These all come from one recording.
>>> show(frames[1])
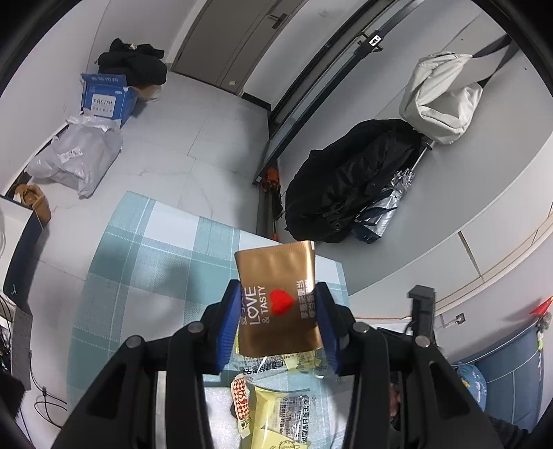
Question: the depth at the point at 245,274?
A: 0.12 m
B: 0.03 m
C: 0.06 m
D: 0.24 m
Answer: A

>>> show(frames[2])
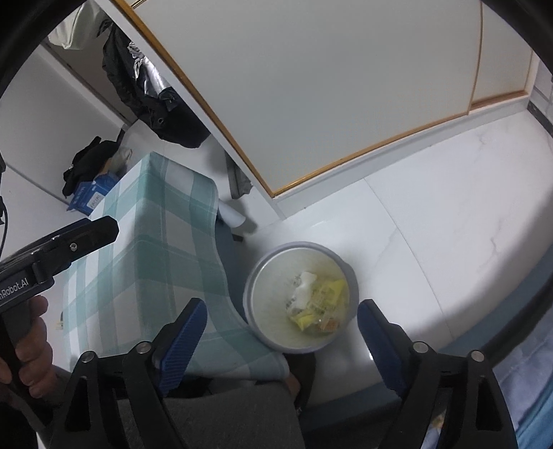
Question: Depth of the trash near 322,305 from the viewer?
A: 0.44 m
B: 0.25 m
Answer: A

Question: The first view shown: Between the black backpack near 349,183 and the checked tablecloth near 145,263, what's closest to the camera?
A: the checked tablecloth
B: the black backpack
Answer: A

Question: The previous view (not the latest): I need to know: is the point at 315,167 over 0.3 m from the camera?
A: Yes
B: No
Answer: A

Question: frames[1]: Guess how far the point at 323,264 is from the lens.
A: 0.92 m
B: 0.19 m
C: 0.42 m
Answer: C

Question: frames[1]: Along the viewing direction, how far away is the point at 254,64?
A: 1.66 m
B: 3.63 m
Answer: A

